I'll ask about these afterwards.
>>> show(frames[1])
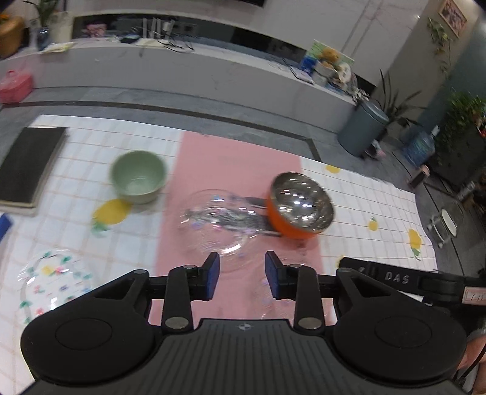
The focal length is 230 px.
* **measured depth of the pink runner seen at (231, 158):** 47.7 cm.
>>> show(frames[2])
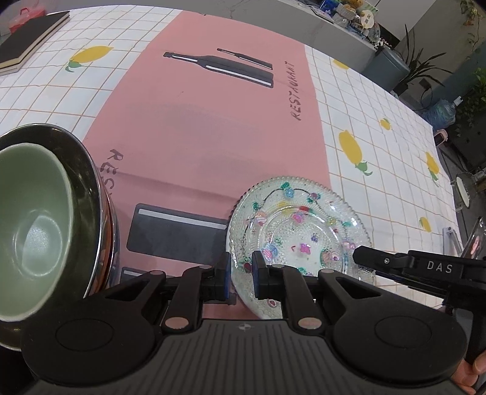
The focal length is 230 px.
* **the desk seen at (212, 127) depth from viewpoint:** 24.6 cm.
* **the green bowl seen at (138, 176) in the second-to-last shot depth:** 35.7 cm.
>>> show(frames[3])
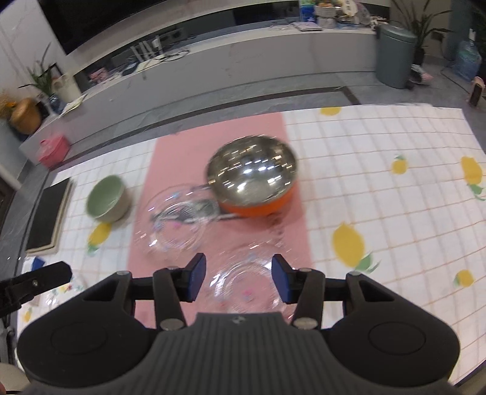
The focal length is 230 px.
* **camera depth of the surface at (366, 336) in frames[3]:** 4.7 cm.
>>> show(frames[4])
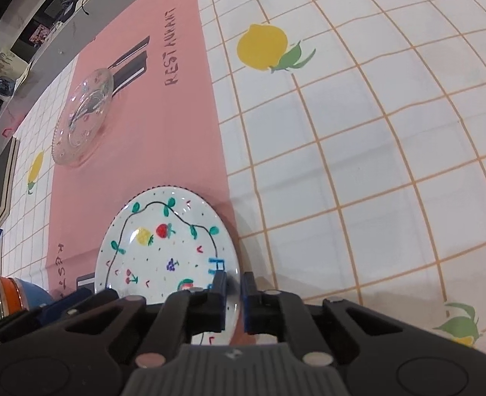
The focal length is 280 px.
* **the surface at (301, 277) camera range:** 16.5 cm.
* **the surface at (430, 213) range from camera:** 13.8 cm.
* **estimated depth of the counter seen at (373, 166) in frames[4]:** 16.1 cm.
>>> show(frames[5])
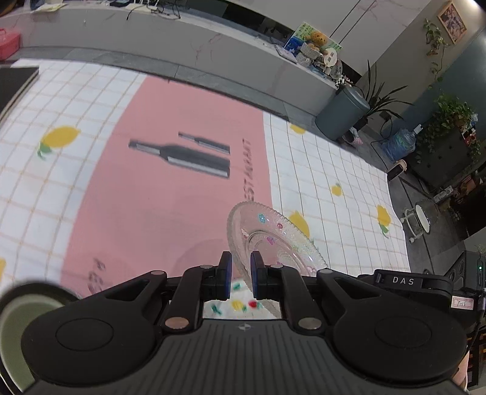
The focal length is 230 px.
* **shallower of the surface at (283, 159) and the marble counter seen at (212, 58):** The surface at (283, 159).
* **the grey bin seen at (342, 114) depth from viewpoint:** 140.2 cm.
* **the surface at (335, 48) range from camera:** 132.3 cm.
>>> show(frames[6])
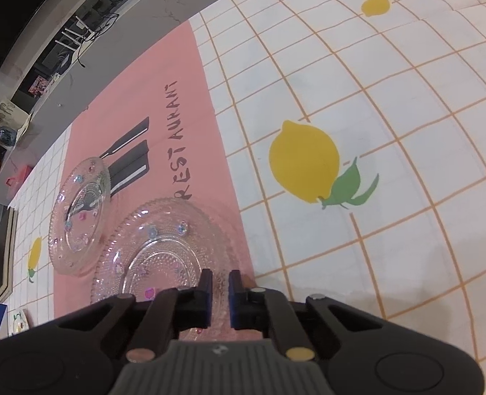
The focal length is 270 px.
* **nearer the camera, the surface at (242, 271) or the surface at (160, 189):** The surface at (242, 271).
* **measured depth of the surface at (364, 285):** 13.5 cm.
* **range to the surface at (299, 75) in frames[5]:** 134.9 cm.
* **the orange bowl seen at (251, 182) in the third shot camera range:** 33.4 cm.
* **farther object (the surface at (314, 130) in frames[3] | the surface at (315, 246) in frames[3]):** The surface at (314, 130) in frames[3].
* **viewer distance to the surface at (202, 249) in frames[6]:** 17.3 cm.
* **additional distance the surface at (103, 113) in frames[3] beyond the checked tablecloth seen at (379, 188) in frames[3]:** 103.3 cm.
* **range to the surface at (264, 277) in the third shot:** 29.3 cm.
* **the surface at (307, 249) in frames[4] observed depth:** 16.8 cm.
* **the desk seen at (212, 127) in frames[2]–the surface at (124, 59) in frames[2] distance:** 18.6 cm.
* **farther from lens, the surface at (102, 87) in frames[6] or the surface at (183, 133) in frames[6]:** The surface at (102, 87) in frames[6].
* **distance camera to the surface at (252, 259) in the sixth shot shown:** 17.3 cm.
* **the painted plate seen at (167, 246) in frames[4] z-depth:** 18.9 cm.
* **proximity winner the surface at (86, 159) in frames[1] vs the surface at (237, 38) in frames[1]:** The surface at (86, 159) in frames[1].
